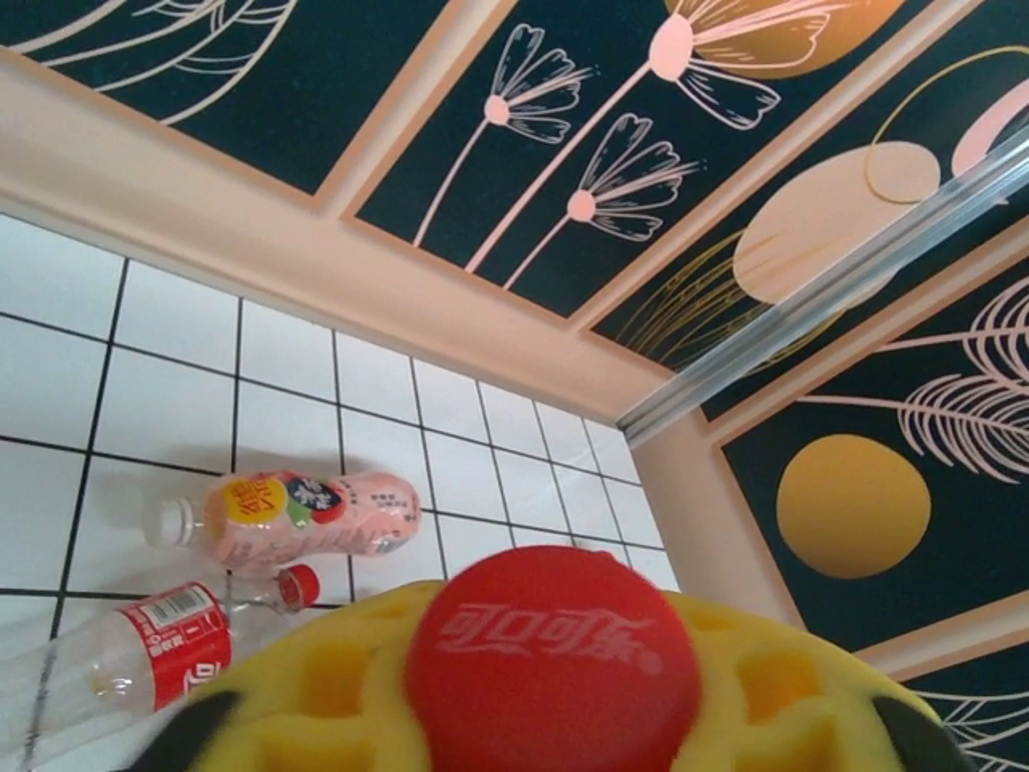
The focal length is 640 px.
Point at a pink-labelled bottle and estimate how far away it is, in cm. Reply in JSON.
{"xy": [262, 521], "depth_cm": 42.7}
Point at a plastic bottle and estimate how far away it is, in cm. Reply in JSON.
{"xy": [126, 663], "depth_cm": 34.2}
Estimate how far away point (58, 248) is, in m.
0.51
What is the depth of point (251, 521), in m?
0.42
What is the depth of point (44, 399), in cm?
43.7
